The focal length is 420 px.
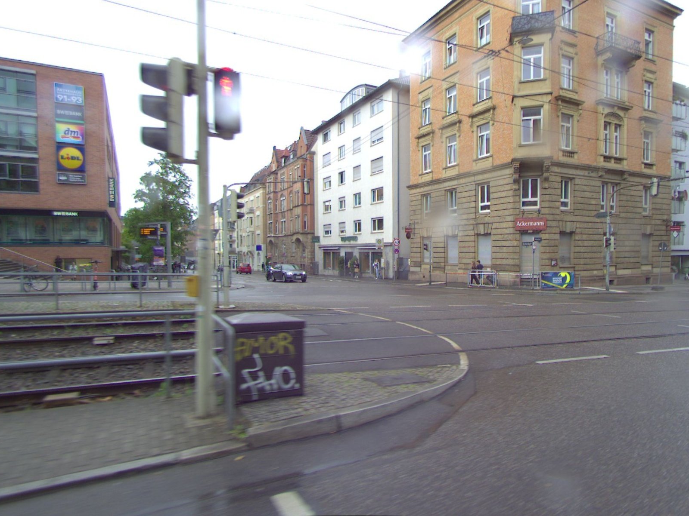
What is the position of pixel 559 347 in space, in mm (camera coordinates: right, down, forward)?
(4006, 1606, 7747)

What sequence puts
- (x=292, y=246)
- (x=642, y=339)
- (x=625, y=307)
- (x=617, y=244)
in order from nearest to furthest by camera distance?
(x=642, y=339)
(x=625, y=307)
(x=617, y=244)
(x=292, y=246)

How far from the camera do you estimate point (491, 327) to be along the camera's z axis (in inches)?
383

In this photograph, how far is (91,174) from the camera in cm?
3691

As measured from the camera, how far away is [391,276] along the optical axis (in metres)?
39.2

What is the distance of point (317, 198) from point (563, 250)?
3618 cm

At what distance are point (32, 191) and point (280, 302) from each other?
107 feet

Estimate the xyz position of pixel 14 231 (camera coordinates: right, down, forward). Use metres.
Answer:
(-27.70, -2.14, 36.56)

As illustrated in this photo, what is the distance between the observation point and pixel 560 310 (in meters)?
13.0

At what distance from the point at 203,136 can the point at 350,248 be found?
42.5 metres

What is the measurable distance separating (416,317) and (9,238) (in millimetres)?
39457

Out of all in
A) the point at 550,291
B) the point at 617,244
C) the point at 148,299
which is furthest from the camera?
the point at 617,244

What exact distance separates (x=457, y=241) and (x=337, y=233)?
810 inches

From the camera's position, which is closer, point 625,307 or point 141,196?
point 625,307

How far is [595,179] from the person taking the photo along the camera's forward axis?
27695 mm

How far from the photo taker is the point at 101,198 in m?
37.3

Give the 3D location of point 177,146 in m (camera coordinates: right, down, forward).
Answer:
(-1.49, -0.96, 3.85)

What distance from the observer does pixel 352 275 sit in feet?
146

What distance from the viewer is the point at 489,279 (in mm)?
27939

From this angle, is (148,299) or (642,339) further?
(148,299)

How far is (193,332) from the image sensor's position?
8.86 meters

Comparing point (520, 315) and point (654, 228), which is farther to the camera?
point (654, 228)

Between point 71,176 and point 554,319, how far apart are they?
38594mm
